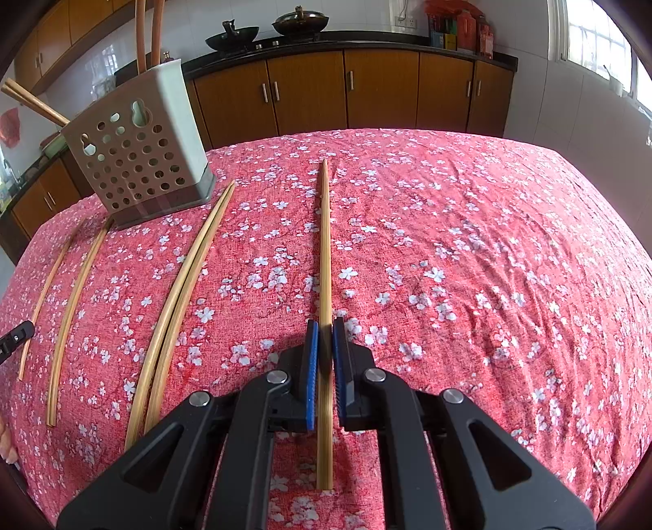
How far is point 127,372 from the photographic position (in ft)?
0.37

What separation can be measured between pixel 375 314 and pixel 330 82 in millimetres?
1305

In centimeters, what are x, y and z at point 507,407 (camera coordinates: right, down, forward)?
(9.5, 7.4, 8.9)

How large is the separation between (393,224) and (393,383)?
0.14 m

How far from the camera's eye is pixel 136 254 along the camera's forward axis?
185 mm

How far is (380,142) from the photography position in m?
0.28

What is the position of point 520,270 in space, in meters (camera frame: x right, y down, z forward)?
(0.141, 0.004, 0.143)

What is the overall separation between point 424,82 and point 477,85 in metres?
0.39

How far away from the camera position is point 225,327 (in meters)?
0.14

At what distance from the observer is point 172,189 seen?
20.3 cm

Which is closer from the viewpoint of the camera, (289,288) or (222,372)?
(222,372)

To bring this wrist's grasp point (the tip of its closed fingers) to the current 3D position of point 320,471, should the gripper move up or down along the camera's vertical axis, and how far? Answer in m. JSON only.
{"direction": "down", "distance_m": 0.054}

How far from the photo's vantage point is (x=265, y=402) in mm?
63

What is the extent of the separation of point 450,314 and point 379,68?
1.36 m

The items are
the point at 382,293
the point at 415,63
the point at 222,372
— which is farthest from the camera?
the point at 415,63

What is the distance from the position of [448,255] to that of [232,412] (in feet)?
0.51

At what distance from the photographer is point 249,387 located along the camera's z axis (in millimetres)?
69

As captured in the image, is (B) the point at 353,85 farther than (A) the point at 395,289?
Yes

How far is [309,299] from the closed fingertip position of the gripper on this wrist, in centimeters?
2.5

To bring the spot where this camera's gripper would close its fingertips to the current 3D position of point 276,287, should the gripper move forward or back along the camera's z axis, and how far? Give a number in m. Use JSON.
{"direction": "forward", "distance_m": 0.023}

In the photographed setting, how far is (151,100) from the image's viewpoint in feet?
0.43

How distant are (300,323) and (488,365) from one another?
0.11 metres

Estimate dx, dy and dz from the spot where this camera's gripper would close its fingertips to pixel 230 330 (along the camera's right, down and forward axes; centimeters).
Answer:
(-5.6, 0.1, 0.5)

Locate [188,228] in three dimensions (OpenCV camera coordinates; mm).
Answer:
(-123, -33, 201)

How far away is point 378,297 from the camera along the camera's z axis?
0.14 metres

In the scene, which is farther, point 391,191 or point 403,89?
point 403,89

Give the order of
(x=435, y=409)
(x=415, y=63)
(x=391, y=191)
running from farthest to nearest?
(x=415, y=63) > (x=391, y=191) > (x=435, y=409)
